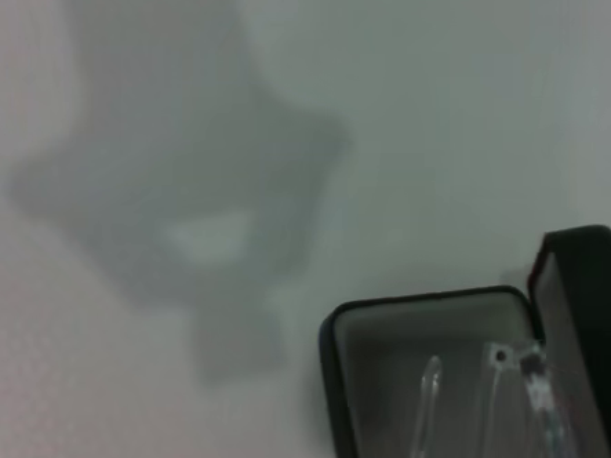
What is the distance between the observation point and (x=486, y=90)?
291mm

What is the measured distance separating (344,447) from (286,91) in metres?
0.113

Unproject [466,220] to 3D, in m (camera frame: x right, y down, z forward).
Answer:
(0.053, -0.003, 0.271)

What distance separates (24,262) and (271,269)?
0.067 metres

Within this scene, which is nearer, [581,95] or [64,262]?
[64,262]

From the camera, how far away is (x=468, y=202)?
0.898ft

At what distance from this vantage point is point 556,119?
0.971 feet

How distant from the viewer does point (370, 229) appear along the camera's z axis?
10.25 inches

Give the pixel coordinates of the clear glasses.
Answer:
(513, 443)

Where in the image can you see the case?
(458, 417)

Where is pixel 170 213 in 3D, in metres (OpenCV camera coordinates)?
(-0.039, -0.005, 0.244)

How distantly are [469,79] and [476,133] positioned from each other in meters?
0.021

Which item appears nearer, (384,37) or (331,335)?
(331,335)

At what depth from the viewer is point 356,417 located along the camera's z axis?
0.226 meters

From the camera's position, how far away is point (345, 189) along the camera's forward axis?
0.263 meters

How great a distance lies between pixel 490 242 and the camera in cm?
27.1

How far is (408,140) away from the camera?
275 mm

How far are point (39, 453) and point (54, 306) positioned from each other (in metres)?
0.037
